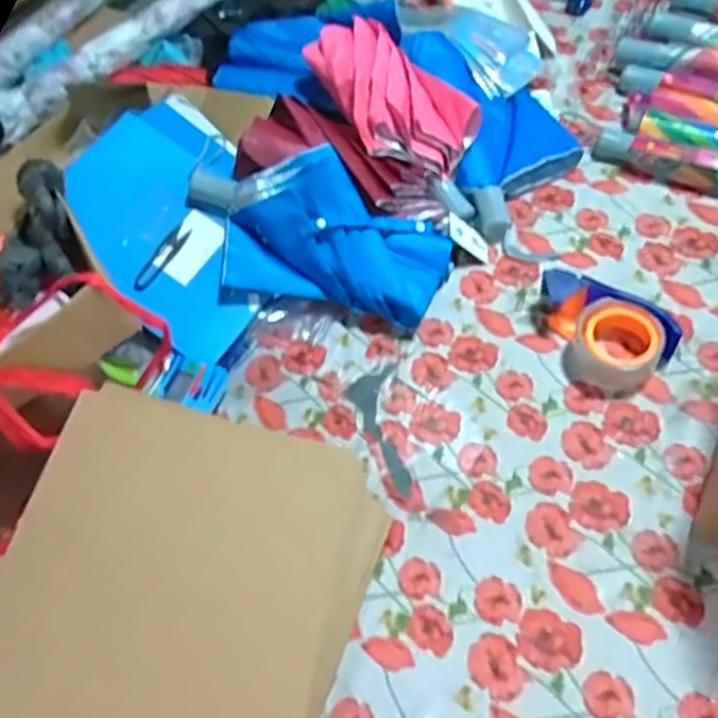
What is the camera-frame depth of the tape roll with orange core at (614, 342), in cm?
69.8
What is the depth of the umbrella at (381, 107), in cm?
88.9
